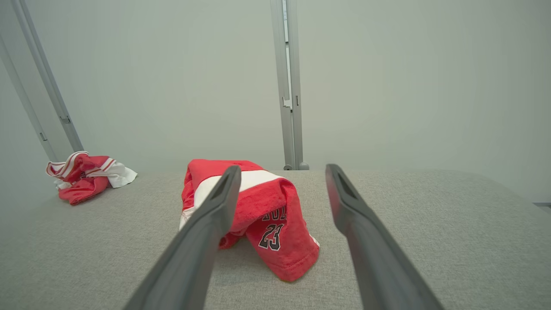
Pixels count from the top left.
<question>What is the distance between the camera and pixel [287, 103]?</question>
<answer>Its depth is about 70.9 cm.</answer>
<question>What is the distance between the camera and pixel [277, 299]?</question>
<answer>Its depth is about 21.7 cm.</answer>
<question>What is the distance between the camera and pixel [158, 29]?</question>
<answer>Its depth is about 68.9 cm.</answer>
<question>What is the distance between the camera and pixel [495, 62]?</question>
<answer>Its depth is about 57.4 cm.</answer>
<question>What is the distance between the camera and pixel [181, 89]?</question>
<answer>Its depth is about 74.8 cm.</answer>
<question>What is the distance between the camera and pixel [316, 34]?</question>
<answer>Its depth is about 64.1 cm.</answer>
